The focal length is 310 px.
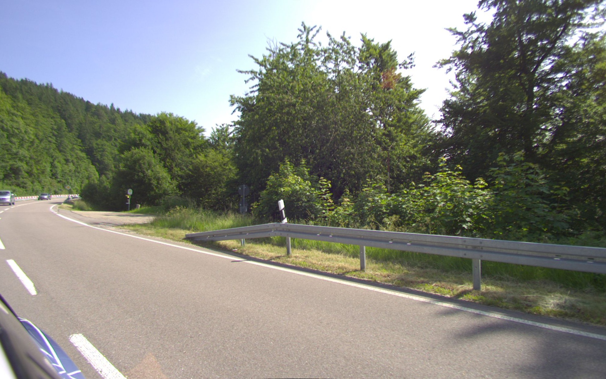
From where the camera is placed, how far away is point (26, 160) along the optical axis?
231ft

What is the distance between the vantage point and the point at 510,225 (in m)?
7.26

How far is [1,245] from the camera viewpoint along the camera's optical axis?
9.51 metres

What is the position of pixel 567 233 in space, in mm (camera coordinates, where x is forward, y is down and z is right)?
(6993, 974, 5981)

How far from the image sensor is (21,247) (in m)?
9.18

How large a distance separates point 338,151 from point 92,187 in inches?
1970

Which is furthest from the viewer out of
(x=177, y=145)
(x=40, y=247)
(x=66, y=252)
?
(x=177, y=145)

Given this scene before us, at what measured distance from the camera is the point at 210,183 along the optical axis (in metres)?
49.3

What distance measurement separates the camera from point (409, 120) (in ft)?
85.2

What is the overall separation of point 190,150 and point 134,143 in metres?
8.79

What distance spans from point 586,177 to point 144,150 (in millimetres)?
53265

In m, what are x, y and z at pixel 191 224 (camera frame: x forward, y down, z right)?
(13.42, 1.47, -4.56)

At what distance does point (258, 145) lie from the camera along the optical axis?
2330 centimetres

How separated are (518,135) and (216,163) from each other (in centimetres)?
4162

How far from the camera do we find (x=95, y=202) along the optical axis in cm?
5190

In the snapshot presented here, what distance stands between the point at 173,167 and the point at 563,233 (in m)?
50.6

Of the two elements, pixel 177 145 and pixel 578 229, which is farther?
pixel 177 145

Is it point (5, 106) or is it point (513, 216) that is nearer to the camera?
point (513, 216)

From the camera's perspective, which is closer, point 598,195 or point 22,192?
point 598,195

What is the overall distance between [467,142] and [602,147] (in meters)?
5.90

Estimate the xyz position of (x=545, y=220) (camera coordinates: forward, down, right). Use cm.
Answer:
(719, 70, 565)

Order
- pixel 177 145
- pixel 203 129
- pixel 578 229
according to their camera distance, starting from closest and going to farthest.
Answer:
pixel 578 229 < pixel 177 145 < pixel 203 129

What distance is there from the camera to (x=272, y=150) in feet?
66.8
